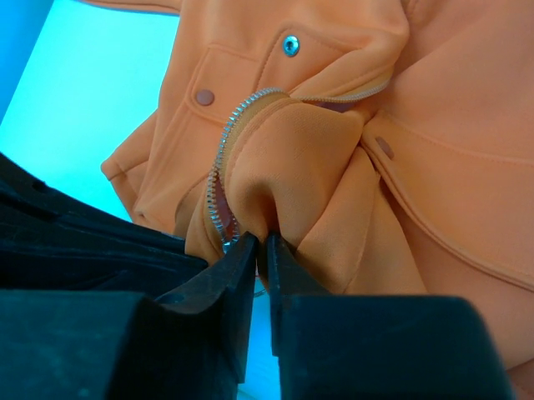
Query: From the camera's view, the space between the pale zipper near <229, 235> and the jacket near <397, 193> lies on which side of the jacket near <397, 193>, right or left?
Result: left
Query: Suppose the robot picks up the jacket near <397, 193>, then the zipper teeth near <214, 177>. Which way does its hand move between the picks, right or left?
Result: left
